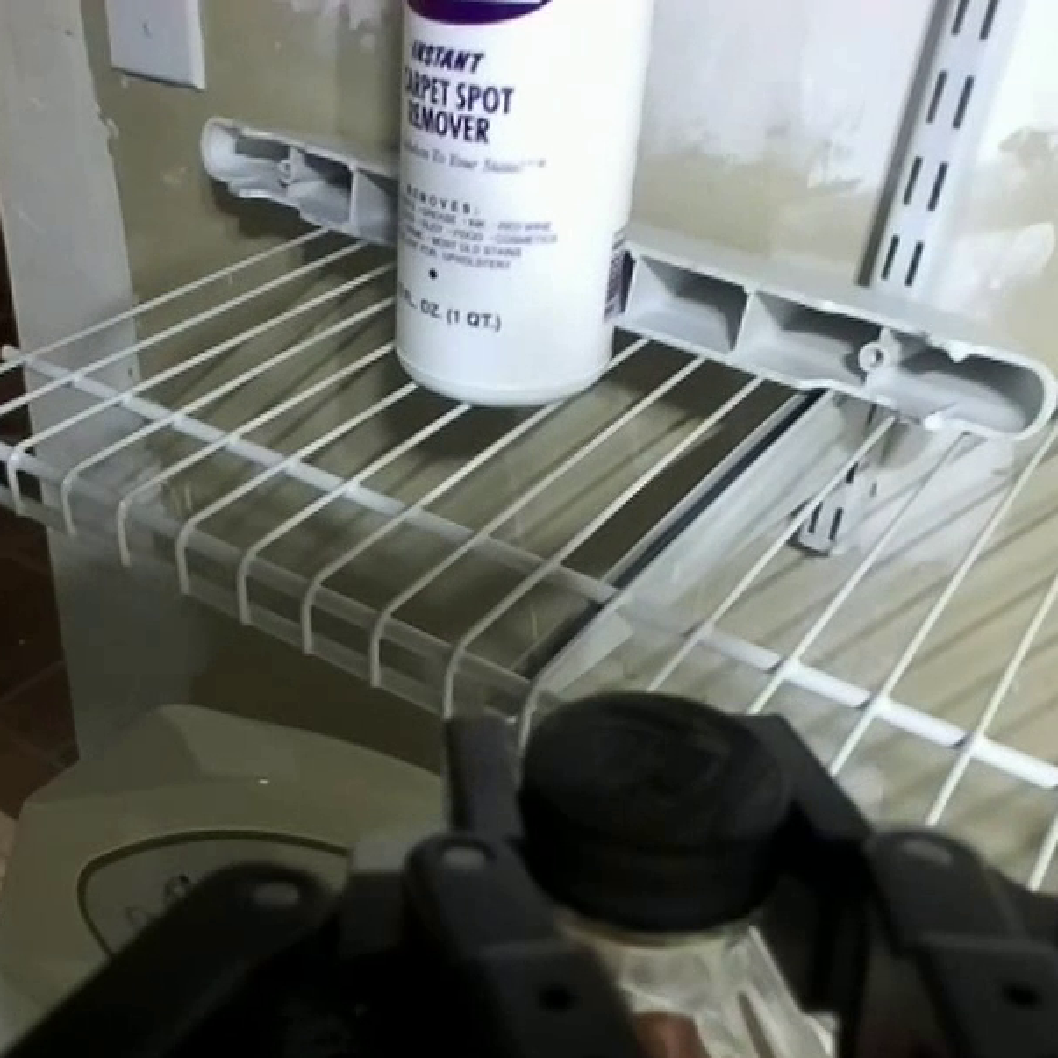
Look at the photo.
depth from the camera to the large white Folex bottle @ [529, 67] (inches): 15.3
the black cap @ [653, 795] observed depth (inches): 5.6
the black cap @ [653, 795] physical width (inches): 1.1
